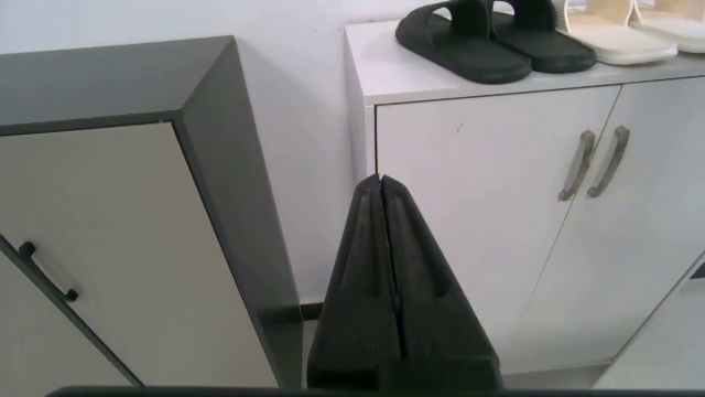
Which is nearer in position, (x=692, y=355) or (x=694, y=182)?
(x=694, y=182)

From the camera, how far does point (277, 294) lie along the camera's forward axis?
2.191 feet

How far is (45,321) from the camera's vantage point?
1.661 feet

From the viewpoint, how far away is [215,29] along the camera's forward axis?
20.35 inches

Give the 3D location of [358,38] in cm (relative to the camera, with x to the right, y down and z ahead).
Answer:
(1.0, -21.5, 46.5)

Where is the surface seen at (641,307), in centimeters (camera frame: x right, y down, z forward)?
(48.6, 17.3, 59.5)

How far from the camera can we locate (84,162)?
342 mm

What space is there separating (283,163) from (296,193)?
7.6cm

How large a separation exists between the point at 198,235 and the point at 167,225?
0.111 feet

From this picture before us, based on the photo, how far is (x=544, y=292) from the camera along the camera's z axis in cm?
54.8

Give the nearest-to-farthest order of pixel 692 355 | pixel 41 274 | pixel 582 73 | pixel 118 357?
pixel 582 73, pixel 41 274, pixel 118 357, pixel 692 355

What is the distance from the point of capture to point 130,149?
335 mm

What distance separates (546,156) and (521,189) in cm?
4.6

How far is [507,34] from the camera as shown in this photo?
0.382 m

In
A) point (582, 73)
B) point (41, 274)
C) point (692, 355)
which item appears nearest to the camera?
point (582, 73)

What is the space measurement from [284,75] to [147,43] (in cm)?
19.8

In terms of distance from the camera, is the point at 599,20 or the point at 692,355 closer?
the point at 599,20

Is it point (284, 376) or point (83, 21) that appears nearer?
point (83, 21)

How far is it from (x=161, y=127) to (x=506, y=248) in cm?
42.2

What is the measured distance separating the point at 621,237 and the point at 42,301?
0.780 meters

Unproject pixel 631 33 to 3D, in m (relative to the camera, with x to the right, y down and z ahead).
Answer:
(0.282, -0.171, 0.357)

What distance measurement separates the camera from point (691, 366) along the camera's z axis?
2.787ft

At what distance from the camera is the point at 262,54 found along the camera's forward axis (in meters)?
0.546
